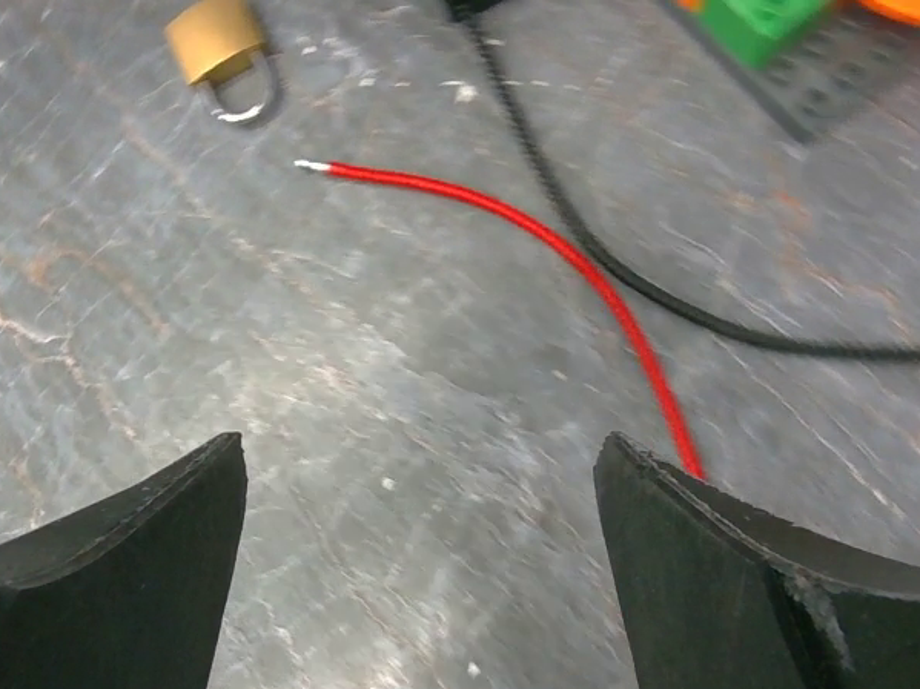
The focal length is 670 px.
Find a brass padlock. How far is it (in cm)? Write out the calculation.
Position in the image: (217, 37)
Edges: (184, 79), (266, 41)
Apparent span = √((266 − 184)² + (79 − 41)²) = 90 px
Physical span ≈ 3.9 cm
Distance from the camera = focal length × physical span ÷ apparent span = 670 × 3.9 ÷ 90 = 29.0 cm
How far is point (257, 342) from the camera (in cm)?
26.6
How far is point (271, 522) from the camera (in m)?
0.25
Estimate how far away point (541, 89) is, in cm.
26.5
